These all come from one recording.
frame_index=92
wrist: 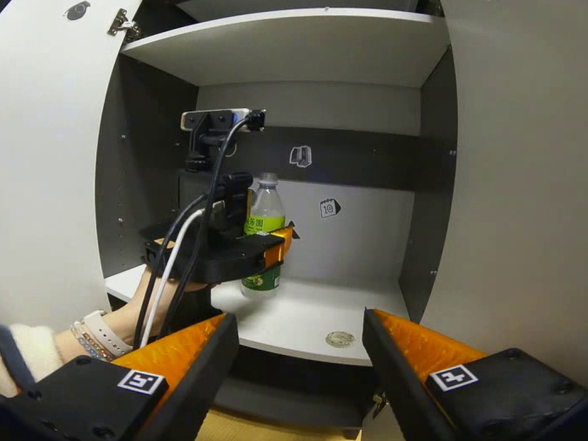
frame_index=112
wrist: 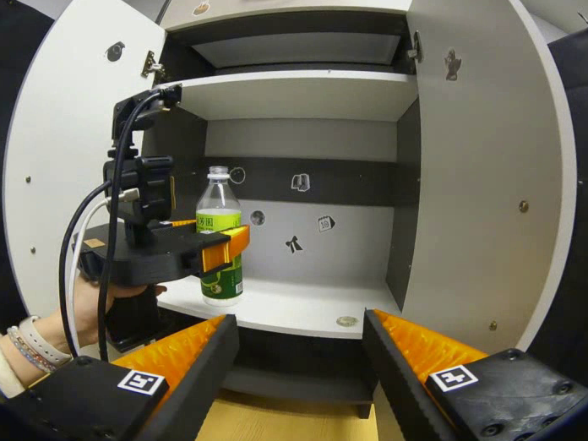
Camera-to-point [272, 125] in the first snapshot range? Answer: 507 millimeters
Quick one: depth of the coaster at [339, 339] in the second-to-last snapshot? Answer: 323 millimeters
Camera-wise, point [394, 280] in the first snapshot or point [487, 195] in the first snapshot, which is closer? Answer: Point [487, 195] in the first snapshot
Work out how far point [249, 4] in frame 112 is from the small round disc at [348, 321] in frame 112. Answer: 687 millimeters
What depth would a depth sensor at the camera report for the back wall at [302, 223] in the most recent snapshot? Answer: 645 millimeters
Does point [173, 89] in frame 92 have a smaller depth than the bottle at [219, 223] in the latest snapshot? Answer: No
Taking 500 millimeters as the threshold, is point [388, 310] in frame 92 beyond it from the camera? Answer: No
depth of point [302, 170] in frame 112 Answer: 629 millimeters
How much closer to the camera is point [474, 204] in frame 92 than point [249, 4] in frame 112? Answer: 172 millimeters
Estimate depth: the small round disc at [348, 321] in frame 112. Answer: 433 millimeters
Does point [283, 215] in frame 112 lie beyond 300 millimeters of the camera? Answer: Yes
